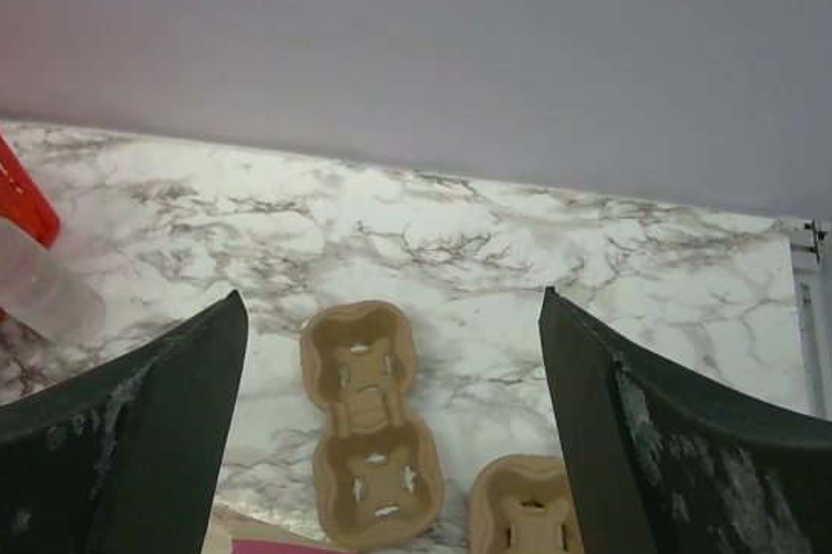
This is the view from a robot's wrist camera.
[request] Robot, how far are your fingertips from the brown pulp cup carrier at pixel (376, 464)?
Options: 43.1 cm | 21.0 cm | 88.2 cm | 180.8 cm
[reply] 43.1 cm
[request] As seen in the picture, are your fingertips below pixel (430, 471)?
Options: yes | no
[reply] no
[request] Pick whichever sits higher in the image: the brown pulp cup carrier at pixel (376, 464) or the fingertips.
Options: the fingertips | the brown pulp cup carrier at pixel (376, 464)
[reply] the fingertips
